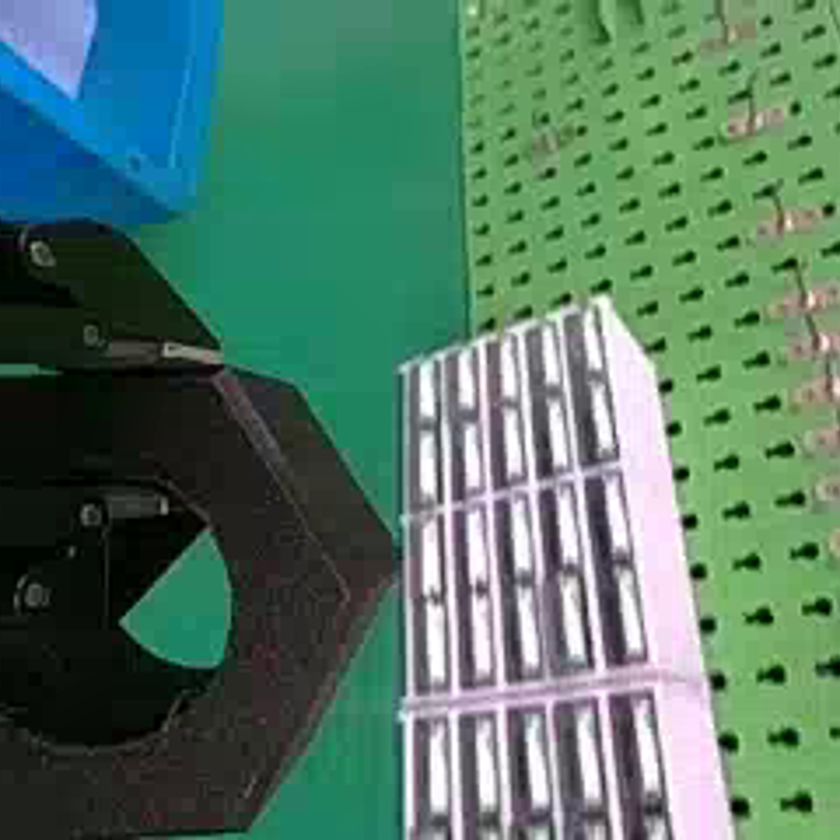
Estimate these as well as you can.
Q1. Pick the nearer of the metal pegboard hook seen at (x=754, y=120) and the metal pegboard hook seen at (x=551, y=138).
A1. the metal pegboard hook seen at (x=754, y=120)

